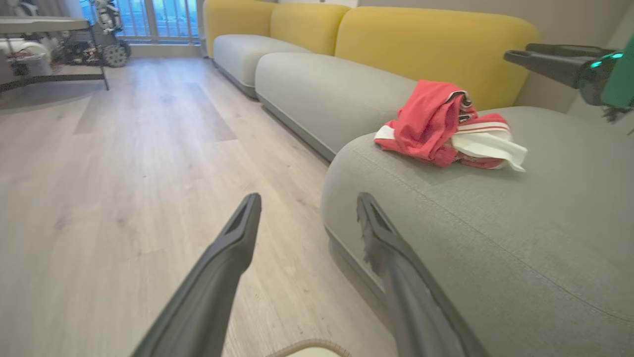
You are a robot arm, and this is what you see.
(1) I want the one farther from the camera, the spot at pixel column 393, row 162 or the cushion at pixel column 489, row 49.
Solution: It would be the cushion at pixel column 489, row 49.
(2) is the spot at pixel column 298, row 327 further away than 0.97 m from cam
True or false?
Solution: false
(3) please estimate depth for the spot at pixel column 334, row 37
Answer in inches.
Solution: 70.2 in or so.
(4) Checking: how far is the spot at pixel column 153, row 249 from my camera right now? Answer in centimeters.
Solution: The depth is 65.7 cm.
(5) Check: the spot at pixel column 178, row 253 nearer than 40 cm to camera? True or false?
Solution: false
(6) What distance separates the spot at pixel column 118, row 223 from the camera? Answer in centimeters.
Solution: Around 71.9 cm.
